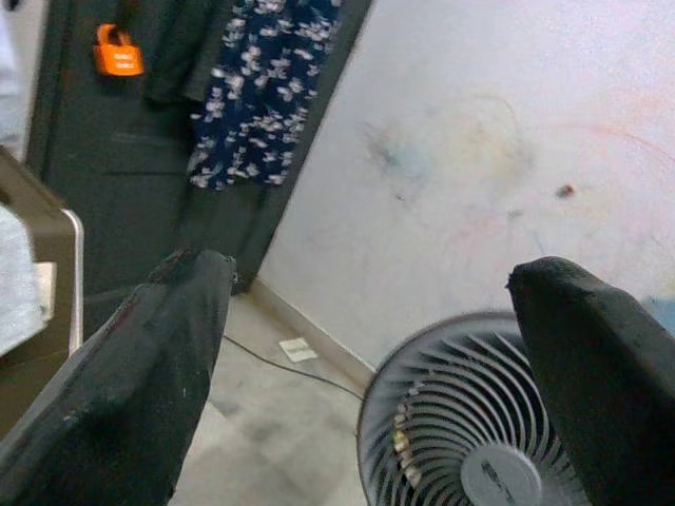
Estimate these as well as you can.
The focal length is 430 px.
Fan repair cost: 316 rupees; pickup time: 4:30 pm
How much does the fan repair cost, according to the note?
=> 316 rupees
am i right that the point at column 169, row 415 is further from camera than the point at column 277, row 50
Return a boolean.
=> false
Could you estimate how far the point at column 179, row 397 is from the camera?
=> About 7.2 cm from the camera.
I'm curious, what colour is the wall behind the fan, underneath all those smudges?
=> The wall is white.
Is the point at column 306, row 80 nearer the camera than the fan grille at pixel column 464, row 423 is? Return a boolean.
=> false
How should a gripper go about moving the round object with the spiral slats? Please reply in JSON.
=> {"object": "round fan", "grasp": "hold the outer rim or frame, not the thin slats", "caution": "make sure it is switched off and unplugged first", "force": "firm but gentle"}
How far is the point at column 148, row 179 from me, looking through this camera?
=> About 95.0 cm.
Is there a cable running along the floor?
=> Yes, a thin dark cable runs across the floor.
